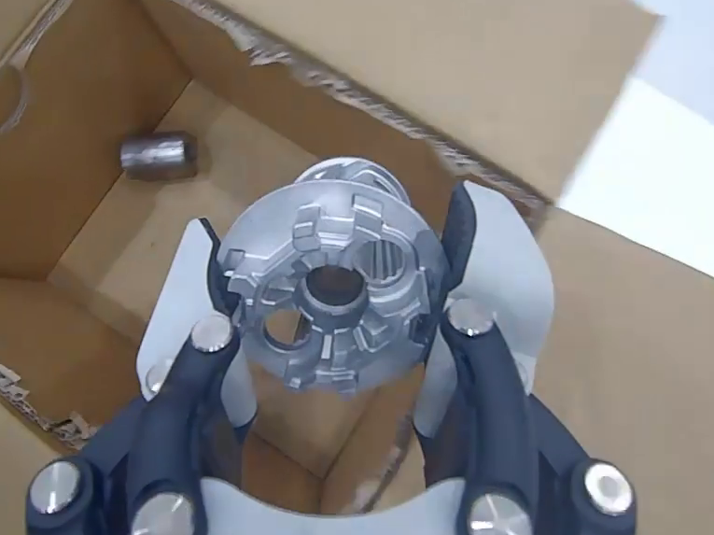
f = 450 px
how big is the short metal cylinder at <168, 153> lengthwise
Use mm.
approx. 62 mm
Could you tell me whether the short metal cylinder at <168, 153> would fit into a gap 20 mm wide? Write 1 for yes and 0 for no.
0
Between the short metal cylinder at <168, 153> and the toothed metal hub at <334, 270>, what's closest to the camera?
the toothed metal hub
